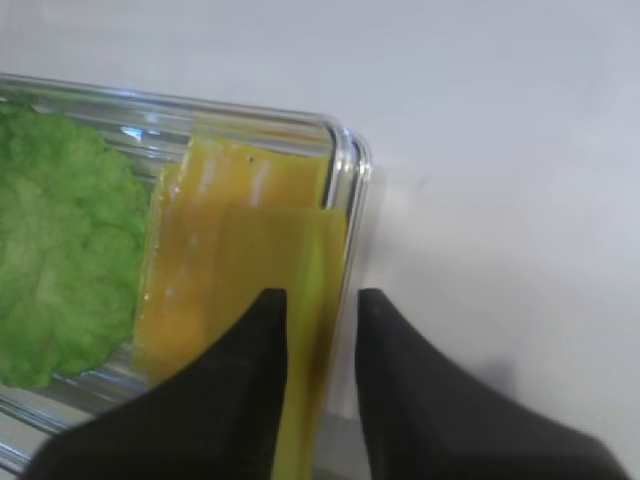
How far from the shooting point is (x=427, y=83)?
19.0 centimetres

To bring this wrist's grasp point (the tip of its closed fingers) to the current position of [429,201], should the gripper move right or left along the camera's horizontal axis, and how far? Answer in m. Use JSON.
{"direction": "right", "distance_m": 0.042}

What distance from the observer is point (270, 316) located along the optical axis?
0.326 ft

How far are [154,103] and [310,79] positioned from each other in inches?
2.75

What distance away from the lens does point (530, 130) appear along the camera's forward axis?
17.7 cm

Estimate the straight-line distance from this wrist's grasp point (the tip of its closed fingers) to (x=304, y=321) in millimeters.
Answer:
10

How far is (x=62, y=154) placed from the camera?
0.210 m

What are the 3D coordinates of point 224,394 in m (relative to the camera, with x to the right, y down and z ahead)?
(-0.014, 0.024, 0.070)

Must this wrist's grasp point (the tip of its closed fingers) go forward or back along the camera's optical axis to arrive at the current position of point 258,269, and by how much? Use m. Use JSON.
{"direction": "forward", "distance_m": 0.029}

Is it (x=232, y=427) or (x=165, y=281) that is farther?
(x=165, y=281)

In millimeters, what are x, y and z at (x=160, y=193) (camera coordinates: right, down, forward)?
(-64, -12, 193)

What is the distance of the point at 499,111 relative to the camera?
181 mm

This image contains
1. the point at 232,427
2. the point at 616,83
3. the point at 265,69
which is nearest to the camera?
the point at 232,427

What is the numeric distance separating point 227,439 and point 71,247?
182 mm

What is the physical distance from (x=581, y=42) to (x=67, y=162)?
0.206 m

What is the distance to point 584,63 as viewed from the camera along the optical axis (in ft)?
0.563

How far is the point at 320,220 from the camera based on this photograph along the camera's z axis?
13.0 centimetres

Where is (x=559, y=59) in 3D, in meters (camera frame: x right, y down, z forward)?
(0.084, -0.059, 0.174)

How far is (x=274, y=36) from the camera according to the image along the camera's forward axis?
21.3 cm

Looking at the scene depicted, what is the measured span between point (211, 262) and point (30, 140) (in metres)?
0.110

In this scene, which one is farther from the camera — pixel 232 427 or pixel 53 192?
pixel 53 192

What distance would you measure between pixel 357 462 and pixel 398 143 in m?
0.128

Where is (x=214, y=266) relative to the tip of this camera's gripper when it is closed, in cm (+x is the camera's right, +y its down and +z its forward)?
(-3.8, -1.1, 4.9)

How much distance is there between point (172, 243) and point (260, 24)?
0.342ft

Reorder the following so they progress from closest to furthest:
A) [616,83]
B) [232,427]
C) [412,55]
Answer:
[232,427]
[616,83]
[412,55]

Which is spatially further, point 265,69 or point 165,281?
point 265,69

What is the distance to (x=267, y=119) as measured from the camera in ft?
0.637
